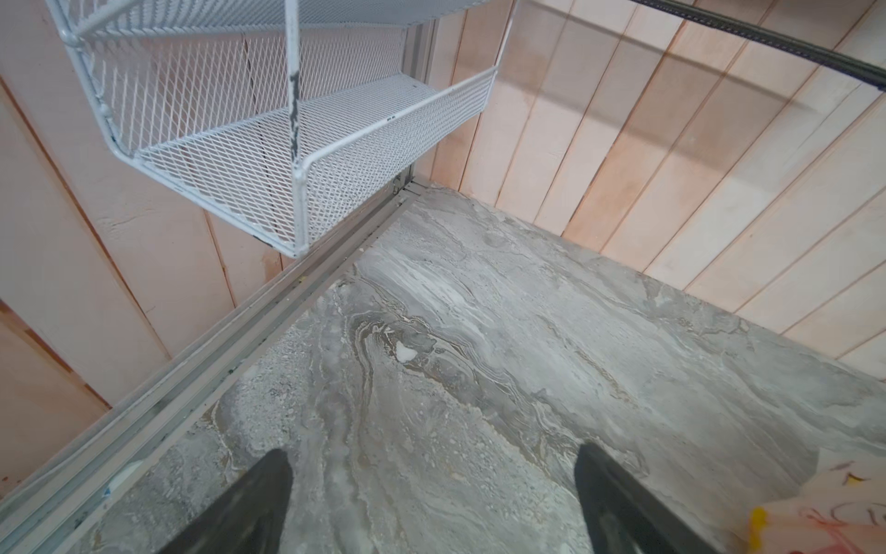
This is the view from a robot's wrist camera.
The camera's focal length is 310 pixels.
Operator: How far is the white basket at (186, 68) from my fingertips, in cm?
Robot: 22.8 centimetres
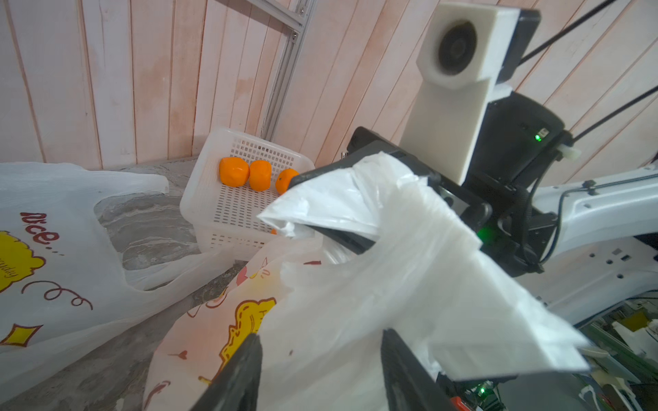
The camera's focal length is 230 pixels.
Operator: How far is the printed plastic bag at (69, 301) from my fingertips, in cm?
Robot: 33.0 centimetres
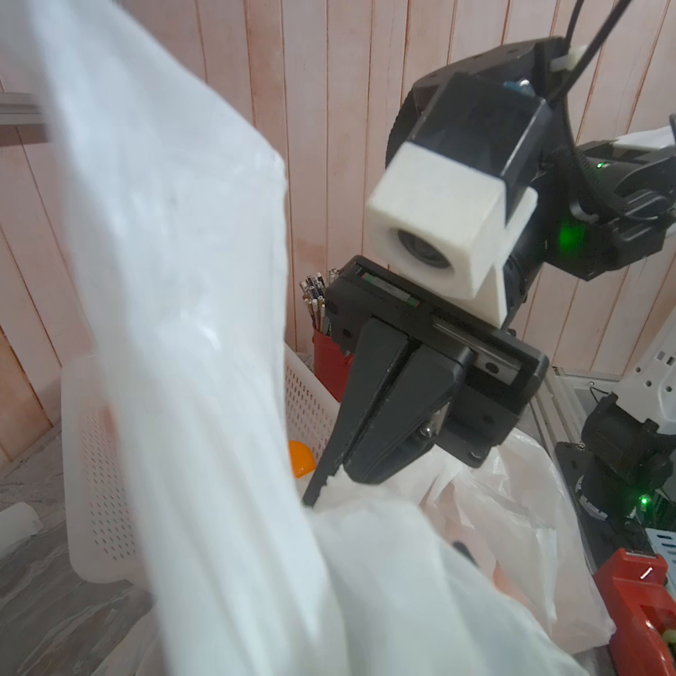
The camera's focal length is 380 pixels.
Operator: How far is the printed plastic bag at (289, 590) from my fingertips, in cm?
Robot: 2.6 centimetres
